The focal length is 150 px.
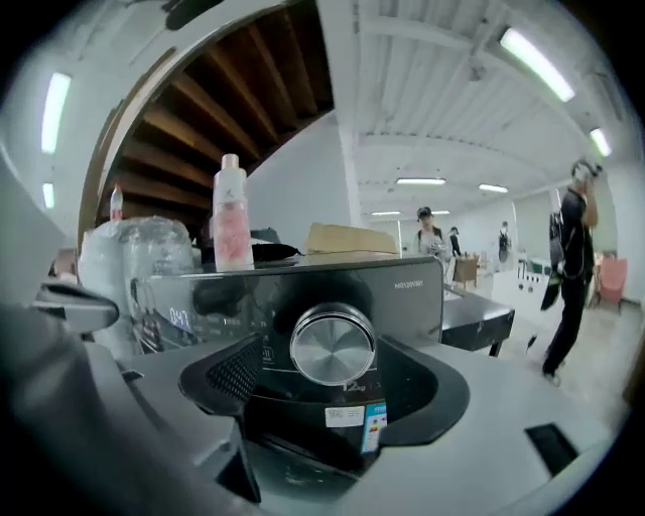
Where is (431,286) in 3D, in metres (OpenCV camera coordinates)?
(0.095, 0.025, 0.113)

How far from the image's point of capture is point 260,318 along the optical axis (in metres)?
0.12

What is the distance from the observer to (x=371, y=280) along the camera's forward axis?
0.12 metres

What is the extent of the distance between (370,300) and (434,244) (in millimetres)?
1649

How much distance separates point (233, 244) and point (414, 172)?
4.03m

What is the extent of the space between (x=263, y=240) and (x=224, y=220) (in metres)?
0.94

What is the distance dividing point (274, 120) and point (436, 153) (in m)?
2.83

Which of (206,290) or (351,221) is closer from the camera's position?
(206,290)

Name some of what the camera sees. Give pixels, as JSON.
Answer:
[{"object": "round silver dial", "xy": [332, 345]}]

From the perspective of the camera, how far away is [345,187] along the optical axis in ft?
4.83

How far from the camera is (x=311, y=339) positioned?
8.4 centimetres

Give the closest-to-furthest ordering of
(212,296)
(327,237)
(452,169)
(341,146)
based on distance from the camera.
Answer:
(212,296)
(327,237)
(341,146)
(452,169)

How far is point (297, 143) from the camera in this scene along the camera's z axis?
1417 millimetres

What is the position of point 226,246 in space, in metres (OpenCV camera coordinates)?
(-0.157, -0.019, 0.227)

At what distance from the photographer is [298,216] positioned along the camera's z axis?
151.4 centimetres

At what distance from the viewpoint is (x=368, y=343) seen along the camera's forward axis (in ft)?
0.29

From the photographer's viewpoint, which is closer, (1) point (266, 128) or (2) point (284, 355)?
(2) point (284, 355)

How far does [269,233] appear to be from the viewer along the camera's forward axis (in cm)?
123.0
